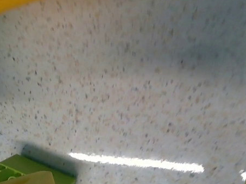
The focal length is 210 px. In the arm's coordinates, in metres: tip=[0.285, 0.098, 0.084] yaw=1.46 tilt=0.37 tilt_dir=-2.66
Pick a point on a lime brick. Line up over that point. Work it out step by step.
Lime brick: at (12, 169)
Going straight down, the gripper lands at: (169, 133)
Offset right in the image ≈ -0.129 m
Offset up in the image ≈ -0.031 m
Image right, in the arm's axes = (cos(yaw), sin(yaw)) = (cos(1.46), sin(1.46)) = (0.111, 0.994)
Image up, in the arm's axes = (-sin(yaw), cos(yaw)) = (-0.994, 0.111)
Move = offset right × image right + offset up × image up = -0.129 × (0.111, 0.994) + (-0.031) × (-0.994, 0.111) = (0.016, -0.132) m
Goal = tip + move = (0.285, 0.098) + (0.016, -0.132) = (0.301, -0.034) m
Length of the move = √(0.016² + (-0.132)²) = 0.133 m
Lined up before moving (within 0.02 m)? 0.133 ≥ 0.02, so no
